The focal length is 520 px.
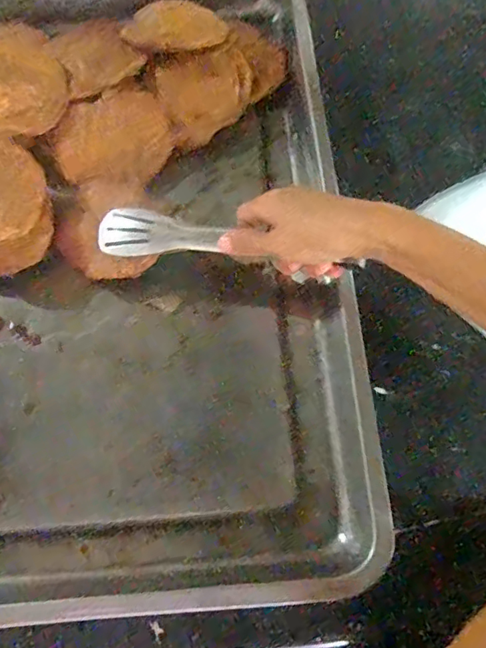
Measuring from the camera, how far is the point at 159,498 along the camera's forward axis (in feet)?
1.349

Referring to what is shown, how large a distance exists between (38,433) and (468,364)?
14.37 inches

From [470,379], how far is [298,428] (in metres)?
0.152

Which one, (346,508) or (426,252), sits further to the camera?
(346,508)

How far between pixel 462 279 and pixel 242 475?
0.223m

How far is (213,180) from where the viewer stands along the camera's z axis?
19.61 inches

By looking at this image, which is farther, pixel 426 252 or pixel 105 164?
pixel 105 164

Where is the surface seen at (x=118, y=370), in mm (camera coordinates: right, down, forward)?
(-107, 40, 447)

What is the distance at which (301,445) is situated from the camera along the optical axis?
413 millimetres

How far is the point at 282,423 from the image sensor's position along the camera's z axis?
424 millimetres

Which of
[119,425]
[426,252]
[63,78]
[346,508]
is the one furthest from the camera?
[63,78]

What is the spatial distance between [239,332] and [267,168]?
165 millimetres

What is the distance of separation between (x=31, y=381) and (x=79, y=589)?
172mm

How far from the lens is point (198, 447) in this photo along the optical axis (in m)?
0.426

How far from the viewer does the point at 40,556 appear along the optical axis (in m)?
0.392

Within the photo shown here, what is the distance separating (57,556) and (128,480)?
74 millimetres

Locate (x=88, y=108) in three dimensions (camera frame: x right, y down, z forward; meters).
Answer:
(-0.144, -0.200, 0.484)

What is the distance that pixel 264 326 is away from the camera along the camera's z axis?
45.3 centimetres

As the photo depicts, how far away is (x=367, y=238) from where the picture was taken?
0.336m

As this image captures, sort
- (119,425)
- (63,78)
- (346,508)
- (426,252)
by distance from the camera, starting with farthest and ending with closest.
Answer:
1. (63,78)
2. (119,425)
3. (346,508)
4. (426,252)

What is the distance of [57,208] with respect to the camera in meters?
0.465

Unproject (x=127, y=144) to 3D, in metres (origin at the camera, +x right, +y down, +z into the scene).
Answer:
(-0.106, -0.166, 0.481)

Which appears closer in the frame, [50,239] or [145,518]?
[145,518]
